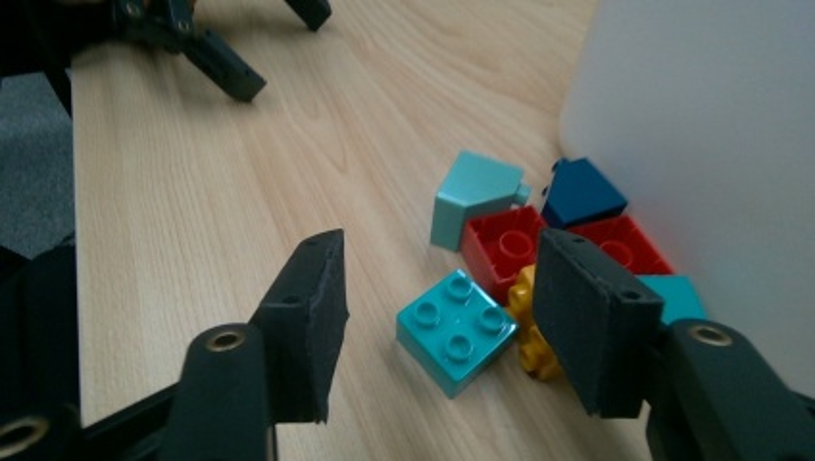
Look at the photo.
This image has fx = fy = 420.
After a pan to centre the white bin at (702, 145) that goes twice as far as needed, on which side of centre does the white bin at (702, 145) end up, left or right?
=> left
Which side edge of the frame is the white bin at (702, 145) closest to: left or right?
=> right
